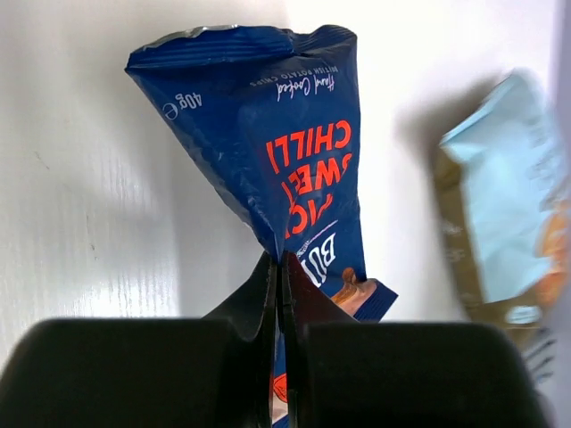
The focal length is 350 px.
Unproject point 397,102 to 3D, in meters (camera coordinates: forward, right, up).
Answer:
(0.318, 0.102, 0.105)

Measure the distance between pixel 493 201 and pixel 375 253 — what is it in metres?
0.114

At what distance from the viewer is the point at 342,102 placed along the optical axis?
16.1cm

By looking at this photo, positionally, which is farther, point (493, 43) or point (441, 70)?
point (493, 43)

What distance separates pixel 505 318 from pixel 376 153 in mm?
212

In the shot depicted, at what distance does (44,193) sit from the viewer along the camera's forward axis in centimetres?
17.3

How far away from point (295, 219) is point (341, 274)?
0.073 metres

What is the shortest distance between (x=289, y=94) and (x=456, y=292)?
0.358 metres

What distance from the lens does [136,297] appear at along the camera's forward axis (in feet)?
0.664

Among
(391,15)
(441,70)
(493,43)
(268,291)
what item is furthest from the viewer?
(493,43)

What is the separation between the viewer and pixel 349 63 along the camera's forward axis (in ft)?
0.534

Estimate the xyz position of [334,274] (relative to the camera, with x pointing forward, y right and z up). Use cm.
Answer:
(20.4, 2.8, -3.3)

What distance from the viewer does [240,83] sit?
124mm

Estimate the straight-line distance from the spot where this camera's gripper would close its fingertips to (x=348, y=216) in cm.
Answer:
6.5

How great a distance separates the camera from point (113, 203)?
0.192m

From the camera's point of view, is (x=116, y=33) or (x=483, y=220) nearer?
(x=116, y=33)

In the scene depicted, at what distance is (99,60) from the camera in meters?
0.182

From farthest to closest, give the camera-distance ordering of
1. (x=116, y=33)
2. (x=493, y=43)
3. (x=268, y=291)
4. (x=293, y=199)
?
1. (x=493, y=43)
2. (x=116, y=33)
3. (x=293, y=199)
4. (x=268, y=291)

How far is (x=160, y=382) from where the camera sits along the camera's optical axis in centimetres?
3.1

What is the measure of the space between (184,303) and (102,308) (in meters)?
0.047

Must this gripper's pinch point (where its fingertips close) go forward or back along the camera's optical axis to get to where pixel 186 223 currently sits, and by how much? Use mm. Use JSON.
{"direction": "forward", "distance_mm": 67}

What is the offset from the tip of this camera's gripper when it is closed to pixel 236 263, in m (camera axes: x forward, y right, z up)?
(0.089, -0.032, -0.012)

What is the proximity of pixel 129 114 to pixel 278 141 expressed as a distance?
10.5 cm

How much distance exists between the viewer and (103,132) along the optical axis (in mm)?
186

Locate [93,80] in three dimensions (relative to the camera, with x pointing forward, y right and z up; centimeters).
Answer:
(18.1, -10.2, 7.2)

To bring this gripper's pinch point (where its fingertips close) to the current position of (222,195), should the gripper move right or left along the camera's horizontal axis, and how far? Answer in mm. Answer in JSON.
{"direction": "left", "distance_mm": 21}

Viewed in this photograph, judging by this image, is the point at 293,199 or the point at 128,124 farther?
the point at 128,124
